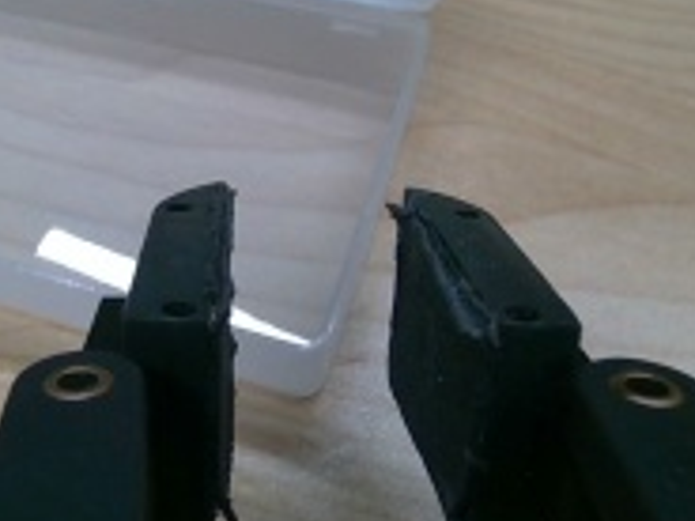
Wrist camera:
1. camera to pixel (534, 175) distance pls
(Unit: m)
0.160 meters
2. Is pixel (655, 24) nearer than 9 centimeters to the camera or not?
no
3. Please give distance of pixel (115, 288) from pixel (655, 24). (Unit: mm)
126 millimeters
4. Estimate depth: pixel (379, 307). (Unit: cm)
14.4 centimeters
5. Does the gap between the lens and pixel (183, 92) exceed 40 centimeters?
no
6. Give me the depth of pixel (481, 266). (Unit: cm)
8.6 centimeters
